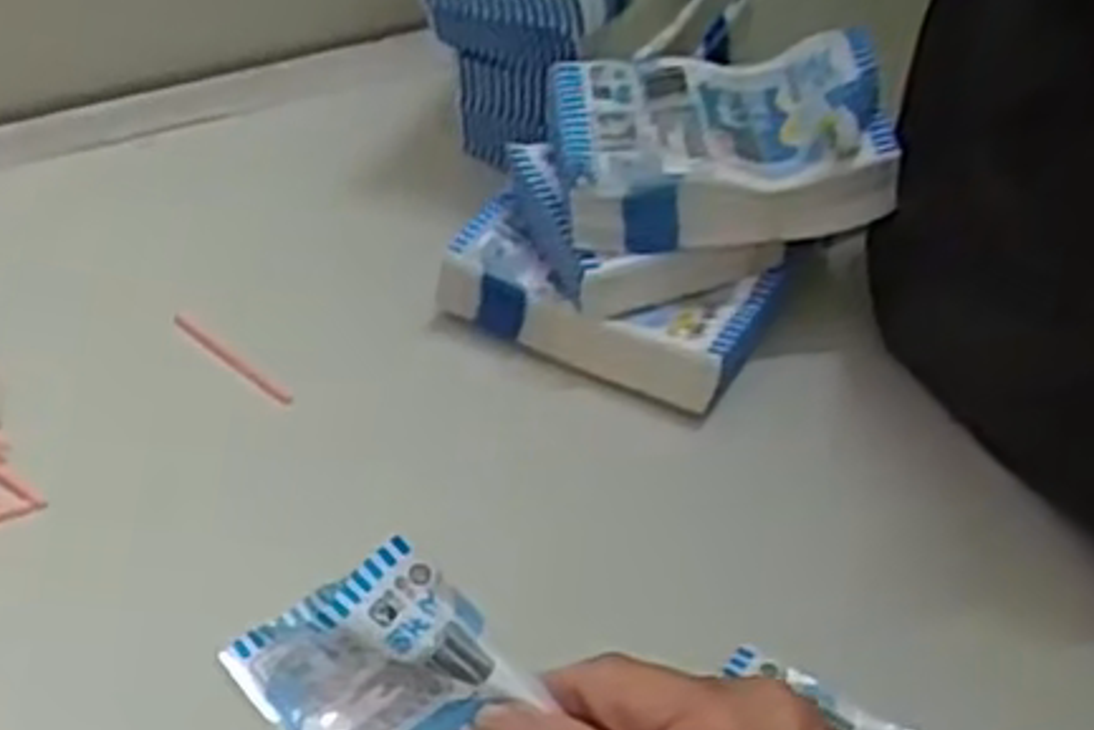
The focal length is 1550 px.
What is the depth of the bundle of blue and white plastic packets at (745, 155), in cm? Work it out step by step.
Opposite edges: (557, 168), (892, 129)
True span ≈ 11.2 cm
Apparent span = sqrt((892 - 557)^2 + (168 - 129)^2) = 337 px
Distance from the camera = focal length * true span / apparent span = 1550 * 11.2 / 337 = 51.5 cm
